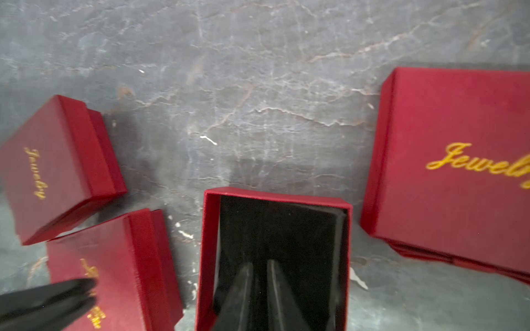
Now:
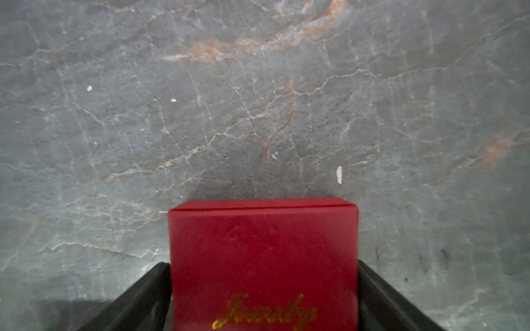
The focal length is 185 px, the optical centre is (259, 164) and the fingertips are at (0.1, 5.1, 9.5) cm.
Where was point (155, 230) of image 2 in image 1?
[345, 104]
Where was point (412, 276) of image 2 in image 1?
out of view
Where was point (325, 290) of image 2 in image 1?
out of view
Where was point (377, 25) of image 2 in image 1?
out of view
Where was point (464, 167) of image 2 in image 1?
out of view
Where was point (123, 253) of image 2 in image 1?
[313, 120]
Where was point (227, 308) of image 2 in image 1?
[446, 153]
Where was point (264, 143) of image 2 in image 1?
[474, 31]
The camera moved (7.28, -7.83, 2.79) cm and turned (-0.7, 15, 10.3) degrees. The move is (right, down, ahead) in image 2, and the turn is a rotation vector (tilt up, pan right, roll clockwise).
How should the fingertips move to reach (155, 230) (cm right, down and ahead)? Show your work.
Same point in image 1: (345, 104)
Lens distortion: small
Corrected for the turn = (345, 104) rotated by (0.7, -15, -10.3) degrees = (281, 97)
Shift in y = 97 - 230 = -133 px
Pixels from centre = 97 - 164 = -67 px
Depth = (focal length × move down - pixels from centre × move ahead) / shift = (185 × (-7.83) - (-67) × 2.79) / (-133) = (-1448.55 - (-186.93)) / (-133) = -1261.62 / (-133) = 9.5 cm
Right of the camera ≈ -5.3 cm
Down from the camera ≈ 3.1 cm
Offset = (right, down, depth) - fingertips = (-5.3, 3.1, 9.5) - (0.1, 5.1, 9.5) = (-5.4, -2.0, 0.0) cm
If I closed now, would that point be between the fingertips? no
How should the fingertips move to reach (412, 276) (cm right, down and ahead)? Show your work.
Same point in image 1: out of view, so can't triangulate
Depth ≈ 10.1 cm
Right of the camera ≈ 8.4 cm
Down from the camera ≈ 5.7 cm
Offset = (right, down, depth) - fingertips = (8.4, 5.7, 10.1) - (0.1, 5.1, 9.5) = (8.3, 0.6, 0.6) cm
If I closed now, would that point be between the fingertips? no
